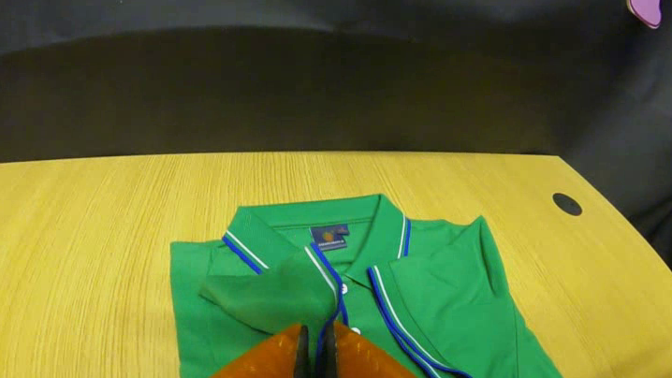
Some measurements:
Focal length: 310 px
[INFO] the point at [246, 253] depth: 20.3 centimetres
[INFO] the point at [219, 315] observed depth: 16.5 centimetres
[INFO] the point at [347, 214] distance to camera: 24.6 centimetres
